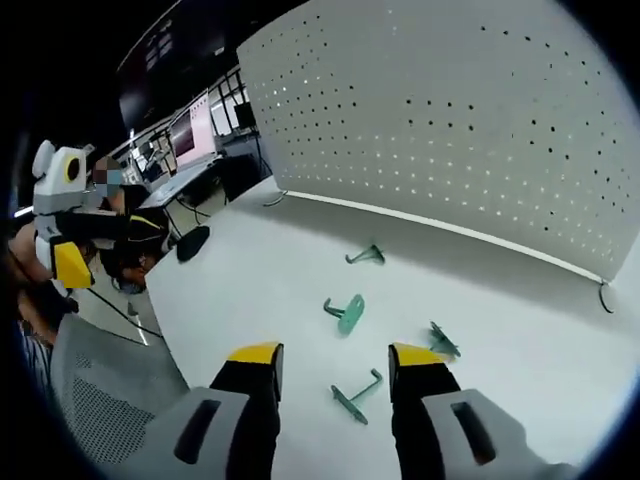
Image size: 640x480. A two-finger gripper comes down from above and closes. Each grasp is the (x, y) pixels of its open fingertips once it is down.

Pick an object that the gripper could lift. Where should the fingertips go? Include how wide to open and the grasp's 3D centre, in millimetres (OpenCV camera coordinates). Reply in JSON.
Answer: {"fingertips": [[341, 310], [366, 323]], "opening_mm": 31, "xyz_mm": [21, 72, 205]}

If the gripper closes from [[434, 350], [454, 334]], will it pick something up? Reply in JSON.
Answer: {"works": true}

